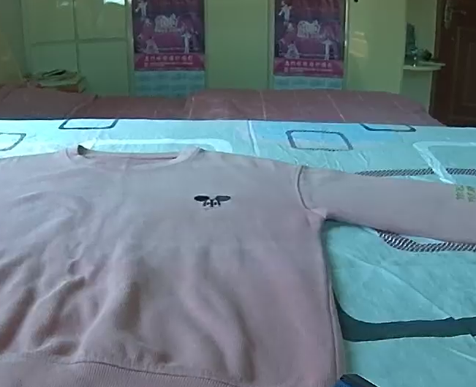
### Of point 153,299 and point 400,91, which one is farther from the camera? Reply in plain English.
When point 400,91 and point 153,299 are compared by camera distance, the farther is point 400,91.

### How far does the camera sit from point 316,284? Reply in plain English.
The distance between the lens and point 316,284 is 41.2 cm.

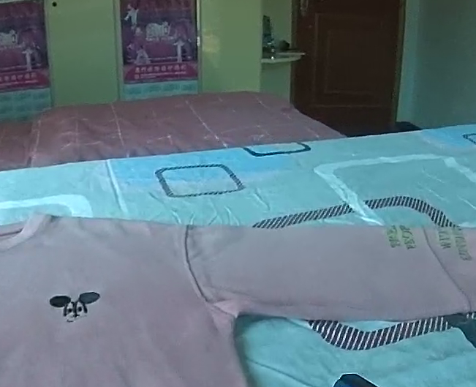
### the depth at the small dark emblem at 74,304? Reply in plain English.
The small dark emblem at 74,304 is at a depth of 43.1 cm.

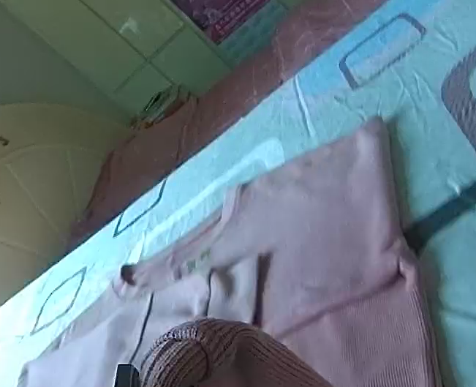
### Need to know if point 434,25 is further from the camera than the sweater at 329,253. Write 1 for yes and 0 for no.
1

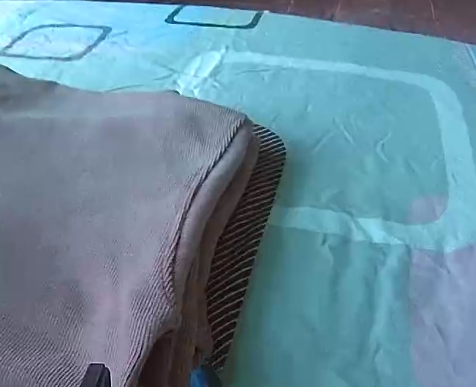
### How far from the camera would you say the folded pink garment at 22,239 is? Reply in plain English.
The folded pink garment at 22,239 lies at roughly 24.6 cm from the camera.

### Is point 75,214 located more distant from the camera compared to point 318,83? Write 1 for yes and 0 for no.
0

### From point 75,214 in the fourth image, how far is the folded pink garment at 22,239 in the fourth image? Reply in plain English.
Going straight from point 75,214 in the fourth image to the folded pink garment at 22,239 in the fourth image covers 3.0 cm.

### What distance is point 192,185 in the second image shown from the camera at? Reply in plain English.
Relative to the camera, point 192,185 in the second image shown sits at a depth of 68.6 cm.

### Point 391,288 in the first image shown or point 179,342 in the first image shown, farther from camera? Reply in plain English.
For point 391,288 in the first image shown versus point 179,342 in the first image shown, the deeper object is point 391,288 in the first image shown.

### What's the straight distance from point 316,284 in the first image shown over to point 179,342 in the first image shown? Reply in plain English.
Measured point to point, point 316,284 in the first image shown and point 179,342 in the first image shown are 12.6 cm apart.

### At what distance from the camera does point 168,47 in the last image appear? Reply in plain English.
From where the picture was taken, point 168,47 in the last image is about 49.9 cm away.

